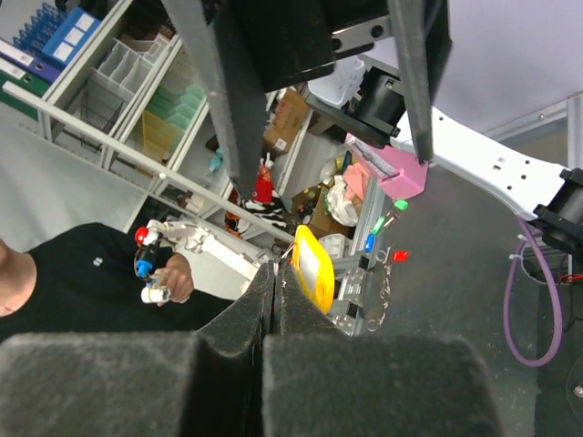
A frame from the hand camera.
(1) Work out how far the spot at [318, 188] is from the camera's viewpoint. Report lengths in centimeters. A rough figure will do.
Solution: 231 centimeters
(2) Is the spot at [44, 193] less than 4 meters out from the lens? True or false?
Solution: True
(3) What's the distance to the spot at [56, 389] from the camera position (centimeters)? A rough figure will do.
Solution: 3 centimeters
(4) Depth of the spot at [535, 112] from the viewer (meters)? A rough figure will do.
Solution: 0.66 meters
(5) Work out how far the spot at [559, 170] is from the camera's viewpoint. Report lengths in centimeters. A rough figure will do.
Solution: 39 centimeters
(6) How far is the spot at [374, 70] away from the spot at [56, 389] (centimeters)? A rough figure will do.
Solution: 49 centimeters
